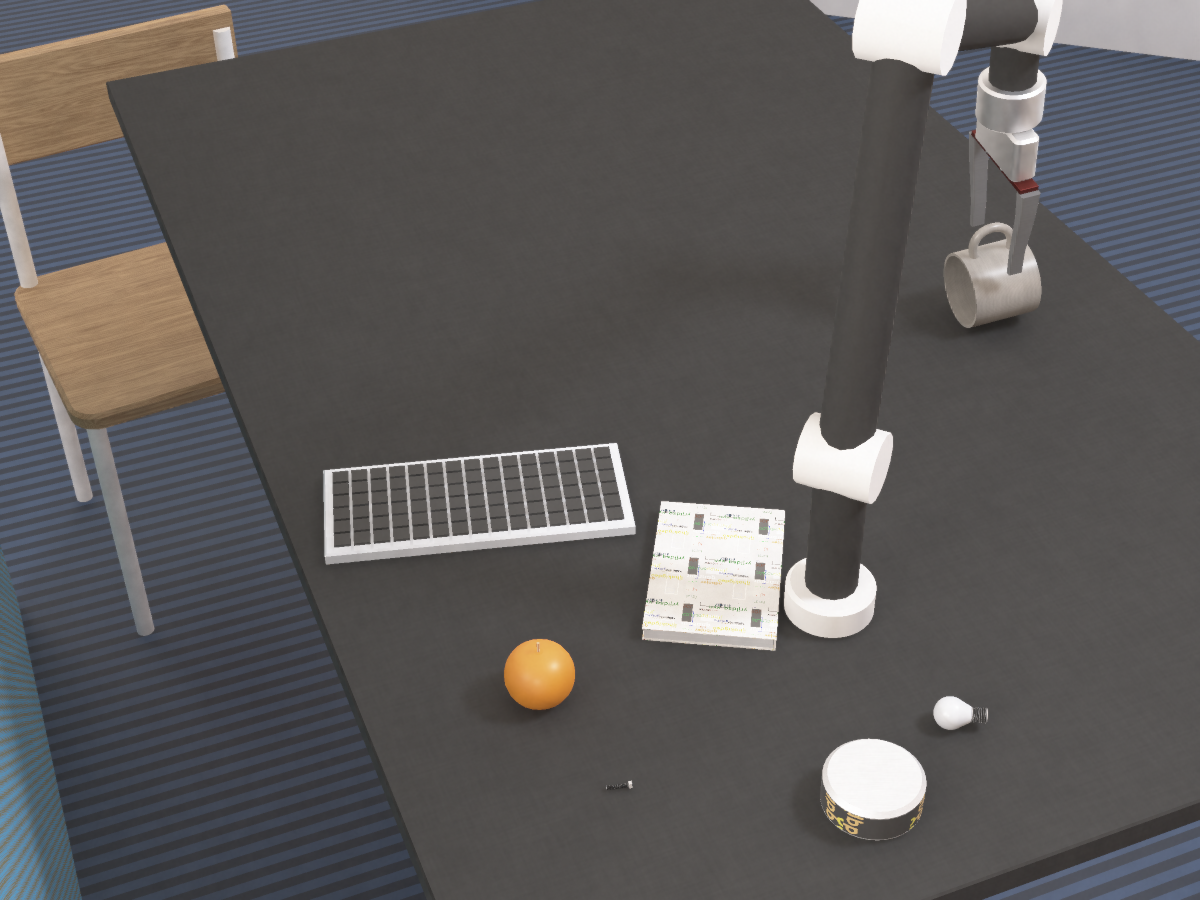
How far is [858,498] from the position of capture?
60.07 inches

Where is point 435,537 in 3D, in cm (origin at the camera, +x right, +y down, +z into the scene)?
(-15.9, 8.5, 172.0)

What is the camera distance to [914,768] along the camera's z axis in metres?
1.46

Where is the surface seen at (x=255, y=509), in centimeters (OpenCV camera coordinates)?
(-61.2, 10.6, 315.8)

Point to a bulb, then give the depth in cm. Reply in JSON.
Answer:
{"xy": [957, 713], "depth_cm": 152.3}

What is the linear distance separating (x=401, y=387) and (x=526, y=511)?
264 millimetres

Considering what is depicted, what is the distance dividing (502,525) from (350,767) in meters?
1.09

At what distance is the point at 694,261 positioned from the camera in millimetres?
2115

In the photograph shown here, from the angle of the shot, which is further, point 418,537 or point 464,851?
point 418,537

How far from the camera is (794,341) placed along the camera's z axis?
78.22 inches

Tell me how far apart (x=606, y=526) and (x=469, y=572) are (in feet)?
0.46

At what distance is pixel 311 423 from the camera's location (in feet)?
6.18

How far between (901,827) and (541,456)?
56.3cm

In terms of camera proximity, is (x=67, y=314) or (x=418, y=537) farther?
(x=67, y=314)

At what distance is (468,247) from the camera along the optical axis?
2.14 metres

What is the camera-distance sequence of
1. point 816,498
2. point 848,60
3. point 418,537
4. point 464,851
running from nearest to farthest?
point 464,851 < point 816,498 < point 418,537 < point 848,60

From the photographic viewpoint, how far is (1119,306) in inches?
79.98

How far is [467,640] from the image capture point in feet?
5.36

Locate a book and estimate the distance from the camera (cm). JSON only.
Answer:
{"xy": [715, 576], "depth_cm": 167.3}
